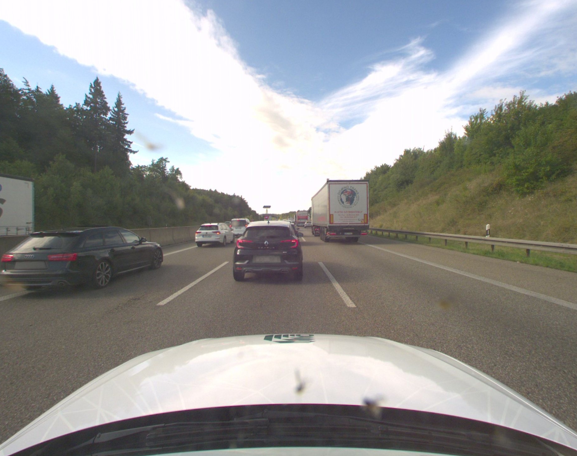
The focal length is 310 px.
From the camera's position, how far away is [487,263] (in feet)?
34.3

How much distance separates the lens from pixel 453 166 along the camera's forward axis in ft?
141

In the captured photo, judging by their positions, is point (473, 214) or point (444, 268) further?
point (473, 214)

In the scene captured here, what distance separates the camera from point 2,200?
15.3m

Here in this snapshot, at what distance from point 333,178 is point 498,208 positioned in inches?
486

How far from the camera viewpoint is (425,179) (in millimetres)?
45633

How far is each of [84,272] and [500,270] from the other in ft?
35.8

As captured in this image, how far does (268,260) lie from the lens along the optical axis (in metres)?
7.42

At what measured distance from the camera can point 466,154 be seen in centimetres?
4080

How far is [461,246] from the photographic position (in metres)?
16.2

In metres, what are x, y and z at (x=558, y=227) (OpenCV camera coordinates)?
(12.52, -0.06, 14.32)

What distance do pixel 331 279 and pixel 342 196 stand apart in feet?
37.6

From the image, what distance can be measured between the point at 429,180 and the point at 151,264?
44.0 meters

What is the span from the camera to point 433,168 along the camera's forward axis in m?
48.9

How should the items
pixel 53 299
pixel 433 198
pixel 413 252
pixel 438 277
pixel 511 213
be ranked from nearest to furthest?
pixel 53 299
pixel 438 277
pixel 413 252
pixel 511 213
pixel 433 198

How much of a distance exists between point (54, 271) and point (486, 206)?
2593cm

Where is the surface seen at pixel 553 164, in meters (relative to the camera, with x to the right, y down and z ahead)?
(16.82, -4.03, 19.49)

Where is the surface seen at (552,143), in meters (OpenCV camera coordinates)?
(17.04, -5.40, 19.77)

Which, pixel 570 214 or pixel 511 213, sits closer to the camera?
pixel 570 214

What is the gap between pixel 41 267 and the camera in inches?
244

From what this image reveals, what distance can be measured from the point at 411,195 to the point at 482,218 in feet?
87.0

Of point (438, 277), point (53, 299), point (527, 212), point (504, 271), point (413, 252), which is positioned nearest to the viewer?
point (53, 299)

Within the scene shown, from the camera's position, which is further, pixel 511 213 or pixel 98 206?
pixel 98 206
